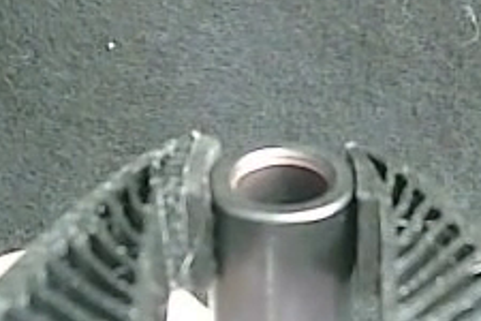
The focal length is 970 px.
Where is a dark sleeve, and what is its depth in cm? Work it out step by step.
Position in the image: (281, 313)
Opposite edges: (212, 298), (351, 298)
Span in pixels = 351 − 212 = 139 px
Actual span ≈ 1.8 cm
Depth = focal length × actual span / span in pixels = 970 × 1.8 / 139 = 12.6 cm
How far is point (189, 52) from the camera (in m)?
0.241
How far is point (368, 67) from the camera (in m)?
0.249
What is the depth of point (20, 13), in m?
0.234
